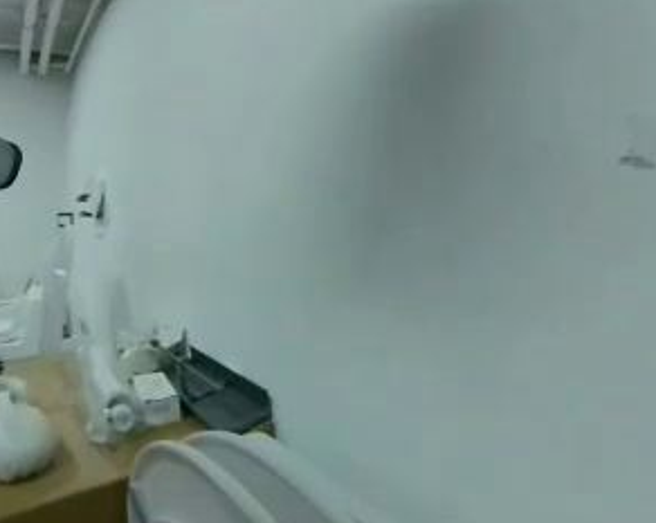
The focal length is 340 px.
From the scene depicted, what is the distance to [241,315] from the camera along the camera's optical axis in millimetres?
547

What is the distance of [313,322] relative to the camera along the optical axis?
0.426 metres

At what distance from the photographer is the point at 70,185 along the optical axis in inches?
73.70

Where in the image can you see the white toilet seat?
[207, 494]

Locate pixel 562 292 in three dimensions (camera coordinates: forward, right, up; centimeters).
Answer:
(23.6, 18.0, -1.3)

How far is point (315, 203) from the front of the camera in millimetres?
444

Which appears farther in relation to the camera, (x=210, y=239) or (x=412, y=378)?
(x=210, y=239)

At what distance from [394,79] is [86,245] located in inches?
64.38

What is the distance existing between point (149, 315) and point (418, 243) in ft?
2.606

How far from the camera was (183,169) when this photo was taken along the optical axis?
0.739 meters

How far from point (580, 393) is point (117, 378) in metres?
0.635

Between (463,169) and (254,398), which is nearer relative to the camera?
(463,169)

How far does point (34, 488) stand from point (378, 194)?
1.690 ft

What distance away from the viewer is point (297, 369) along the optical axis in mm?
439

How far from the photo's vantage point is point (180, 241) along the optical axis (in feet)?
2.371

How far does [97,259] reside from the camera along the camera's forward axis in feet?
4.304

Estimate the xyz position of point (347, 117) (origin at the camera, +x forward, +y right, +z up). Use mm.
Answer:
(422, 22, 173)

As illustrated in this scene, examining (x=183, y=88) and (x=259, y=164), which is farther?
(x=183, y=88)
